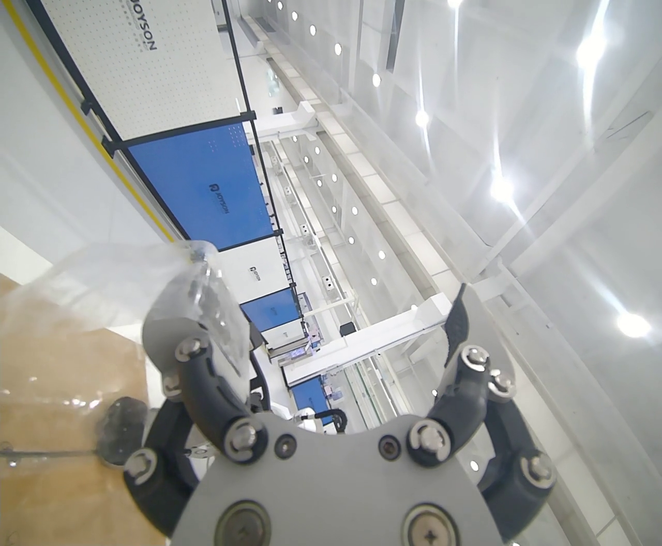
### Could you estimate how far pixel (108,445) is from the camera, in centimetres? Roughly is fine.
about 20 cm

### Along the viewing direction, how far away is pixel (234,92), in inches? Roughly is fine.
about 73 in

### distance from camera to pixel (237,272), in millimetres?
about 3529 mm

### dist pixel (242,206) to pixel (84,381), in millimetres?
about 2726 mm

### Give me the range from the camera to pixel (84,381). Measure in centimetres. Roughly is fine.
about 21 cm

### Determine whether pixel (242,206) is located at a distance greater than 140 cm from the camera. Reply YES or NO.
YES

